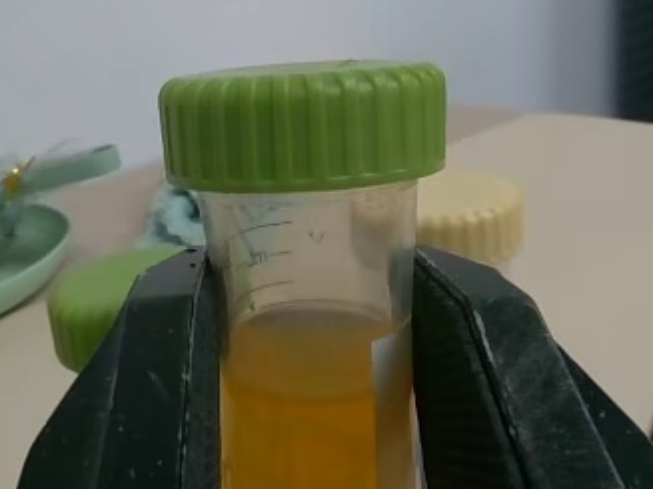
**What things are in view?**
Clear container with green lid, black gripper fingers, another green lid, cream lid, teal dish, table

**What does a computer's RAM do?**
Temporarily holds data in use

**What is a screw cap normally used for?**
It seals a container so the contents don't spill.

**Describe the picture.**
A black gripper holds a clear, green-capped container of orange-yellow liquid above a pale table with other lidded items and a teal dish behind it.

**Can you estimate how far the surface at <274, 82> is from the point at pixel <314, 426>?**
Roughly 3.9 centimetres

